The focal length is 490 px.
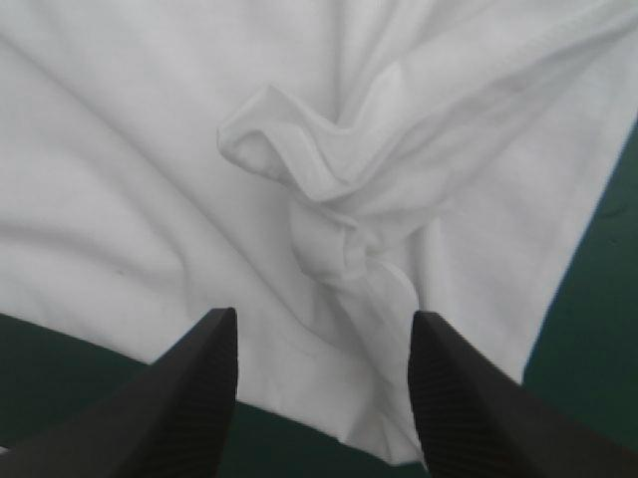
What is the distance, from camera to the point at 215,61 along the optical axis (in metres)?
0.176

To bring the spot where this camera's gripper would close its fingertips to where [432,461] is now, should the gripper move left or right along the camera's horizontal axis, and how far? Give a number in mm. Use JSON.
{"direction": "right", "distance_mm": 22}

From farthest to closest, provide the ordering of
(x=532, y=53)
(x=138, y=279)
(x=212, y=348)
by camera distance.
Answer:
1. (x=138, y=279)
2. (x=532, y=53)
3. (x=212, y=348)

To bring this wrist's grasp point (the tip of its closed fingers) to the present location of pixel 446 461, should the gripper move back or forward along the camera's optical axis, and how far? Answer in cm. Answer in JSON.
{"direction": "back", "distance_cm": 2.9}

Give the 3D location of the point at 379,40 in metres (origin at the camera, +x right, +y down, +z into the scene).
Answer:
(0.019, -0.054, 0.152)

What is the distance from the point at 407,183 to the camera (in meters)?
0.149

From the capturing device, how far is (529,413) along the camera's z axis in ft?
0.251

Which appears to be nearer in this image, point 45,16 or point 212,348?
point 212,348

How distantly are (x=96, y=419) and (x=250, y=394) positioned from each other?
0.506 feet

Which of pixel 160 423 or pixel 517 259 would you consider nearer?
pixel 160 423

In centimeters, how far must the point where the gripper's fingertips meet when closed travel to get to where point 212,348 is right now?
3.4

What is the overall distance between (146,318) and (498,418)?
0.600ft

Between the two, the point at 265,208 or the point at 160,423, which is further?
the point at 265,208

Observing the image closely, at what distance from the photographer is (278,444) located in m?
0.233

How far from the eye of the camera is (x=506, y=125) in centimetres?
15.0

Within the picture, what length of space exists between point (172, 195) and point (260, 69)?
0.064 meters

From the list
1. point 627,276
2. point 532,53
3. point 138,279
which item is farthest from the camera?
point 138,279

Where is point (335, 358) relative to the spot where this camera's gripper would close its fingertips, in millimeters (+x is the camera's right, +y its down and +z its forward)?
(6, 27, 83)

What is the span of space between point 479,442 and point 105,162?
0.178 metres

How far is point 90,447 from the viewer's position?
65 millimetres

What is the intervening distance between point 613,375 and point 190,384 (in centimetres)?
17.2

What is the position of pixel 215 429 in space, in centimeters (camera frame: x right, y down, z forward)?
(-2.1, 4.4, 10.3)

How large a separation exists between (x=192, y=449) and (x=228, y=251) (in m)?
0.118

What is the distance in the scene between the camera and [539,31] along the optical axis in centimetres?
14.4

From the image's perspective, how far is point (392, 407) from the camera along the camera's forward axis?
20.3 centimetres

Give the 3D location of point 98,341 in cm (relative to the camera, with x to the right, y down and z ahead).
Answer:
(-10.3, 5.9, 23.4)

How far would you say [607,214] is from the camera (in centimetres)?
16.8
